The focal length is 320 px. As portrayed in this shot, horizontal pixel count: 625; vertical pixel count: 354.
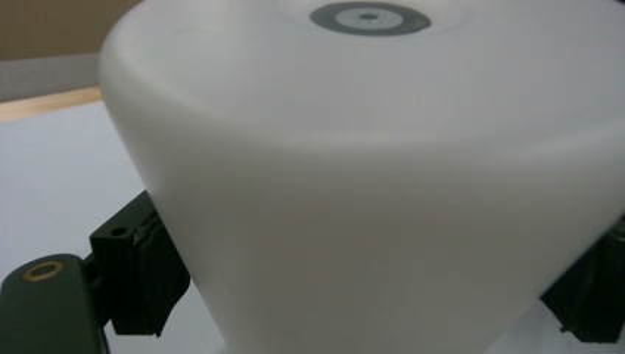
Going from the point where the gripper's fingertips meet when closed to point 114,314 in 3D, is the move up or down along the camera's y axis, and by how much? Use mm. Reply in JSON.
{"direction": "down", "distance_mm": 25}

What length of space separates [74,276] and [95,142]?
277mm

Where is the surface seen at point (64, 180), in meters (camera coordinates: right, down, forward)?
(-0.191, 0.003, 0.244)

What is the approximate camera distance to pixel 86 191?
0.785ft

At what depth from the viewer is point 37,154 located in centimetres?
26.4

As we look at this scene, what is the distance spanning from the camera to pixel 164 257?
77 mm

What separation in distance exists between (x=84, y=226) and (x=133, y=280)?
0.595ft

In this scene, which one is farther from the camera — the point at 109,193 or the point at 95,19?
the point at 95,19

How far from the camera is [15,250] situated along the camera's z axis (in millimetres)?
191

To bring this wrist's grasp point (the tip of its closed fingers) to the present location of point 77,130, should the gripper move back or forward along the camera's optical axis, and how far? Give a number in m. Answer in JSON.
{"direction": "forward", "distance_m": 0.187}

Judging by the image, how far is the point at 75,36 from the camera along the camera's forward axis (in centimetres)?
128.7

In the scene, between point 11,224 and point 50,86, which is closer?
point 11,224

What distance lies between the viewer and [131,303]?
0.241 feet

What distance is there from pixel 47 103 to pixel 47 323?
0.40 metres

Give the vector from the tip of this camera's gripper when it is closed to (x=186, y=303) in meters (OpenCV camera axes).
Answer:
(-0.081, 0.064, 0.068)

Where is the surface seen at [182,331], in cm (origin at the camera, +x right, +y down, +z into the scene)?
(-6.9, 8.2, 16.9)

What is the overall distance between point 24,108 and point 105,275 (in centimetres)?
38.1

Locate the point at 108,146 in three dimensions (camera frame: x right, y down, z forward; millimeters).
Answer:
(-185, -28, 288)

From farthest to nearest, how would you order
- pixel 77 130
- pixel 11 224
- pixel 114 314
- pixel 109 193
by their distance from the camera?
pixel 77 130
pixel 109 193
pixel 11 224
pixel 114 314

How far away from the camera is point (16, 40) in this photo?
45.50 inches

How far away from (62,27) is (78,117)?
1290mm

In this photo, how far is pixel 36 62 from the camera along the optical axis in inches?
49.03

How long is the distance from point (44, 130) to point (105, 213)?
13.9 cm

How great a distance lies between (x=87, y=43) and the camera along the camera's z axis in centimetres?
133.1

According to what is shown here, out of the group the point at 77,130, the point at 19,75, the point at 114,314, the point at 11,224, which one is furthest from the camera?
the point at 19,75

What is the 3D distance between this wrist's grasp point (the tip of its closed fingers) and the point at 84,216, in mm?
200
